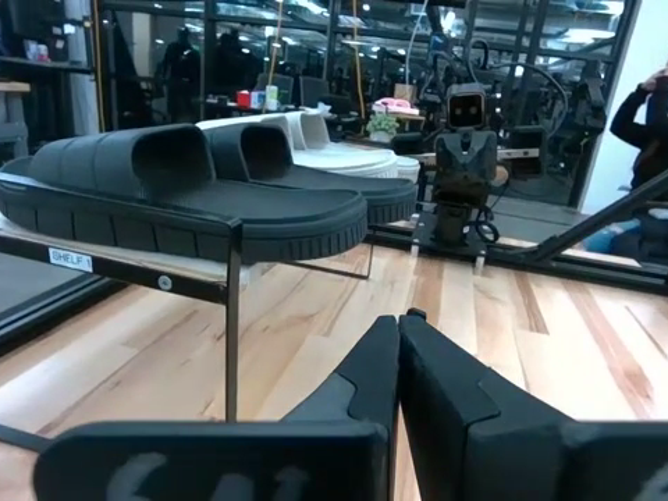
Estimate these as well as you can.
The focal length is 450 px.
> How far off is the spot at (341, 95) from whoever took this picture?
4732 millimetres
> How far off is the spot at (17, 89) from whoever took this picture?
3275 millimetres
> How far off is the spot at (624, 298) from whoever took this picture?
650 millimetres
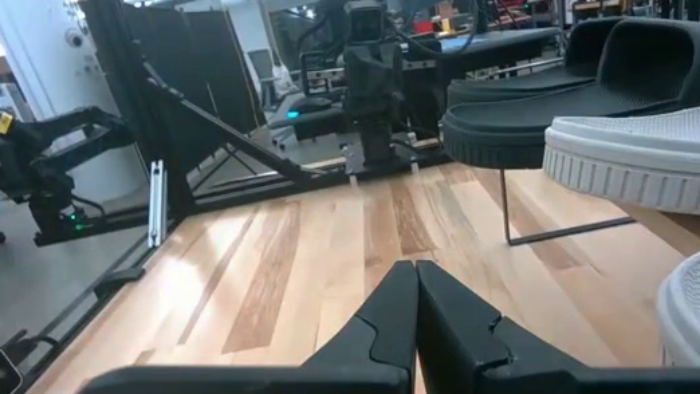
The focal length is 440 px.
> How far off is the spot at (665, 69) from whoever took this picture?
265 millimetres
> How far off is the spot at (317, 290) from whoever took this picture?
461 millimetres
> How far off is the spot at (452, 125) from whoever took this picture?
259 millimetres
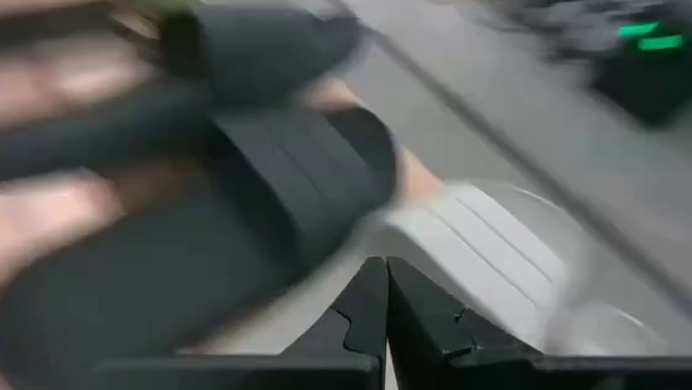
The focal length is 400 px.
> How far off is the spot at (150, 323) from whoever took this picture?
174 millimetres
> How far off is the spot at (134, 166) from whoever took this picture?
219 millimetres
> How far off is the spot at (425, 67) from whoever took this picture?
2176 millimetres
